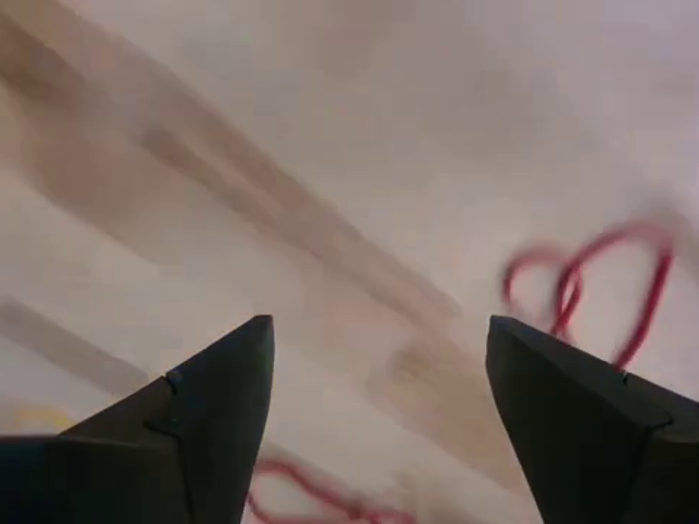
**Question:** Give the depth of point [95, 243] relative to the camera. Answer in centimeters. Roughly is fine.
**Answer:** 16

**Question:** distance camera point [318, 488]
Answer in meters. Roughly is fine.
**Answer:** 0.22

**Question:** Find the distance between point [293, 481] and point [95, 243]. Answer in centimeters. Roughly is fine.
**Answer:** 13

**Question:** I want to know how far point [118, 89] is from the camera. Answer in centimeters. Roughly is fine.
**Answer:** 14

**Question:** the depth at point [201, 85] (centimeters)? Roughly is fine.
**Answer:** 14

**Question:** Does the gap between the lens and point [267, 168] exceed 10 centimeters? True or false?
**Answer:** True.

